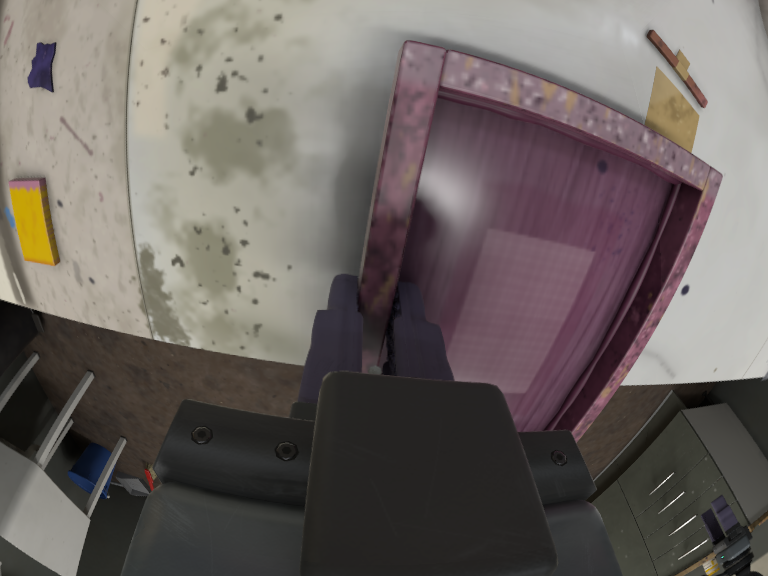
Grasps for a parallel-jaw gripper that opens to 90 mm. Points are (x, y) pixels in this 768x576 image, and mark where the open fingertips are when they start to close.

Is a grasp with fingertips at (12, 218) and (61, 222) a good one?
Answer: Yes

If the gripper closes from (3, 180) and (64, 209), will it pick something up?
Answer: Yes

